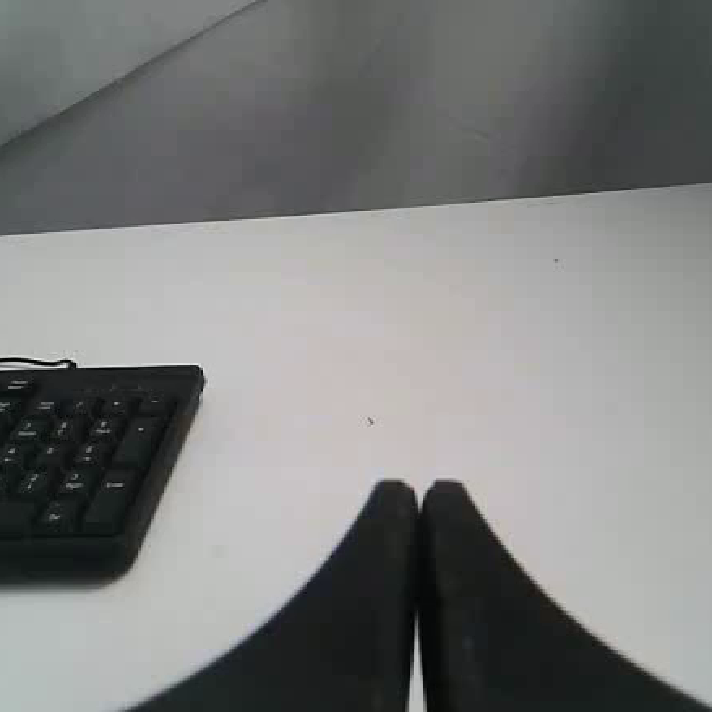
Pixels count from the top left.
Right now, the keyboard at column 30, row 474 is 31.5cm from the gripper tips.
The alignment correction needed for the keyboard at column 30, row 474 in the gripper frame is 17.7cm left and 11.0cm down.
